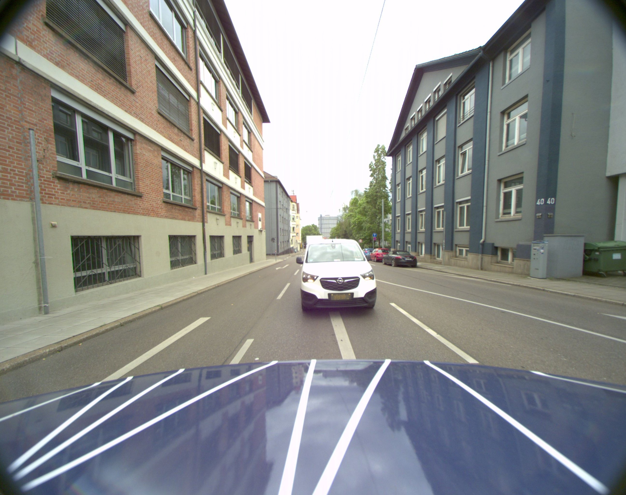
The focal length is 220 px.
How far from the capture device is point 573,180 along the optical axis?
9819 mm

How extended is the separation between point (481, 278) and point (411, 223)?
13.7m

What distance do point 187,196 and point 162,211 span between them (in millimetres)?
2831

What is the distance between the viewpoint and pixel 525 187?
428 inches

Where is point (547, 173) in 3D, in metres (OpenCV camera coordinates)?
(10.34, -3.40, 9.76)

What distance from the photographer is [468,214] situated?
15.3 meters

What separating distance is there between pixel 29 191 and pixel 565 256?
1770 centimetres

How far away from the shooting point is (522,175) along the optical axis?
36.9ft

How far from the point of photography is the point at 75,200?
236 inches

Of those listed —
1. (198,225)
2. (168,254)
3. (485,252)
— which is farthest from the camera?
(485,252)

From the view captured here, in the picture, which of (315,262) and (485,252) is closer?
(315,262)

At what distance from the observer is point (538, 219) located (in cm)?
1009

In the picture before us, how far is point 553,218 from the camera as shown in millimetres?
9800

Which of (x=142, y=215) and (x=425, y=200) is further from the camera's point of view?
(x=425, y=200)

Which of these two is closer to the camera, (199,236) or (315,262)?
(315,262)

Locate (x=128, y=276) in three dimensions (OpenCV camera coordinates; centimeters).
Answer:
(-686, 99, 813)

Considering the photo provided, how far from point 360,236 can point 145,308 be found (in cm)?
4466

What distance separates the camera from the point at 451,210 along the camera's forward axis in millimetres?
16551

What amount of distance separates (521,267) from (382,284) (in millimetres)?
7634

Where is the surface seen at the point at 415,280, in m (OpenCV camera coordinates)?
(5.04, 1.52, 10.97)

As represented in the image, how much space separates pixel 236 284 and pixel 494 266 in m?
14.4

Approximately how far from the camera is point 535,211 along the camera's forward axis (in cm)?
1044

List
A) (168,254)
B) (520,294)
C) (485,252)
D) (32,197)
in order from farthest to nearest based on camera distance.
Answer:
(485,252) > (168,254) > (520,294) > (32,197)
